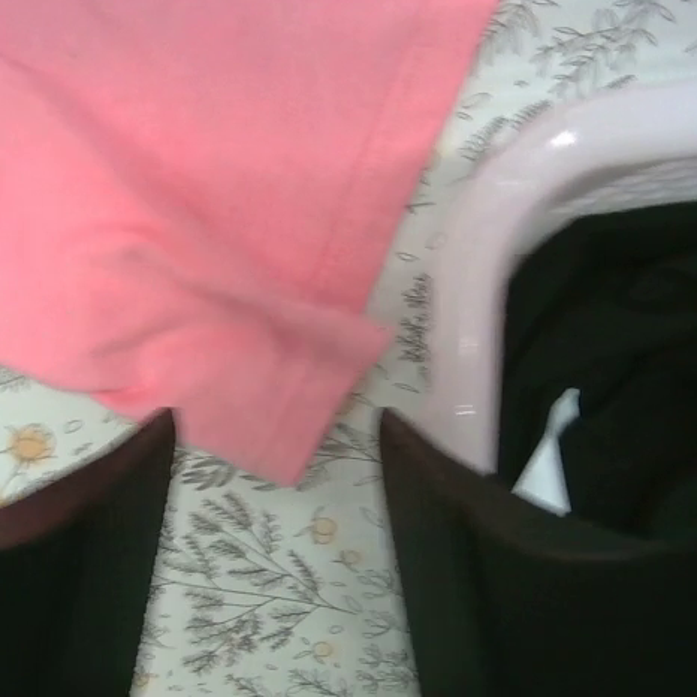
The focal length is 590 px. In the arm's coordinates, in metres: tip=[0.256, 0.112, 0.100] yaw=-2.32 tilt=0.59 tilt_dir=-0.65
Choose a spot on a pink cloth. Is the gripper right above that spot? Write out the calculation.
Pink cloth: pixel (129, 189)
Spot straight below the gripper: (294, 331)
Error right in the picture: about -0.062 m
Error up in the picture: about 0.055 m
Picture right, in the arm's axes = (cos(yaw), sin(yaw)) = (cos(-2.32), sin(-2.32)) = (-0.681, -0.732)
Picture up, in the arm's axes = (-sin(yaw), cos(yaw)) = (0.732, -0.681)
Move = error right * picture right + error up * picture up = -0.062 * (-0.681, -0.732) + 0.055 * (0.732, -0.681) = (0.082, 0.008) m
Target = tip + move = (0.256, 0.112) + (0.082, 0.008) = (0.338, 0.120) m
Length of the move = sqrt(0.082^2 + 0.008^2) = 0.082 m
Lined up (within 0.02 m)? 0.082 >= 0.02, so no
